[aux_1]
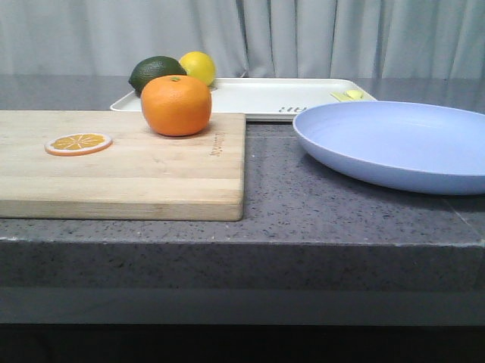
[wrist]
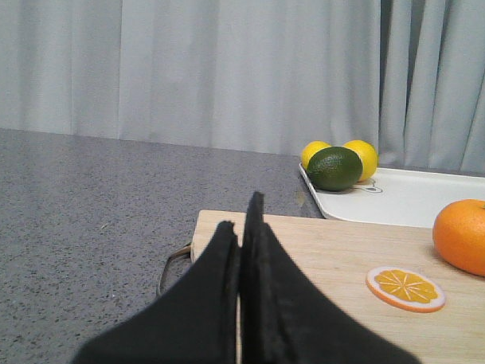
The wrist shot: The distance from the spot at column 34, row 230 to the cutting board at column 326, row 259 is 27.7 cm.
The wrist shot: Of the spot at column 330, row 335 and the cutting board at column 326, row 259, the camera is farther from the cutting board at column 326, row 259.
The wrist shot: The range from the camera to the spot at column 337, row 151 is 56.5 cm.
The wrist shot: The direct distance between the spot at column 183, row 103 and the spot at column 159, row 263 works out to 47.1 cm.
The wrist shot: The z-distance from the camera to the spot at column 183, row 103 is 75.5 cm.
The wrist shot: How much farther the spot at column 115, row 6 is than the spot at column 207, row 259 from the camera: 59.5 cm.
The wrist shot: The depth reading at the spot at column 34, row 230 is 38.2 cm.
